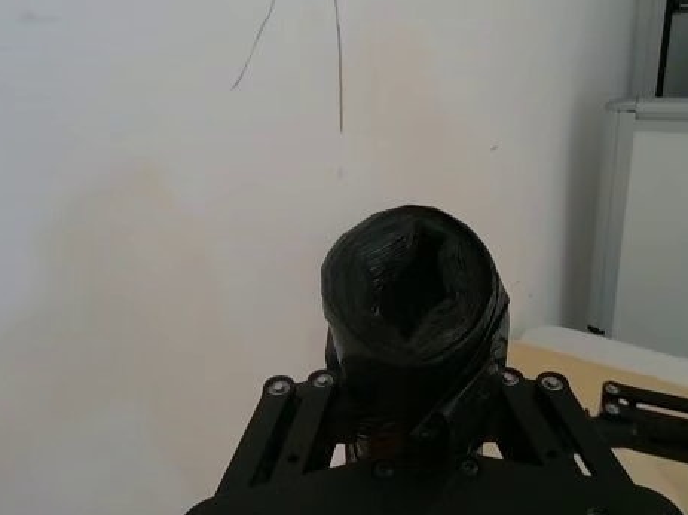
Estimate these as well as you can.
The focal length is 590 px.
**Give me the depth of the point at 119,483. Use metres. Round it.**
Approximately 0.27 m.

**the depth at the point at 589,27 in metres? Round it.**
Approximately 0.66 m.

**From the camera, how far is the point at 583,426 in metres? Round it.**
Approximately 0.14 m.

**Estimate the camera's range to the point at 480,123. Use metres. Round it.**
Approximately 0.49 m.

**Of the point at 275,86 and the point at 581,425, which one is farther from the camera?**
The point at 275,86.

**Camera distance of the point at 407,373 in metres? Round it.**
Approximately 0.13 m.

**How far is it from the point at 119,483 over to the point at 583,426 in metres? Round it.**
Approximately 0.22 m.

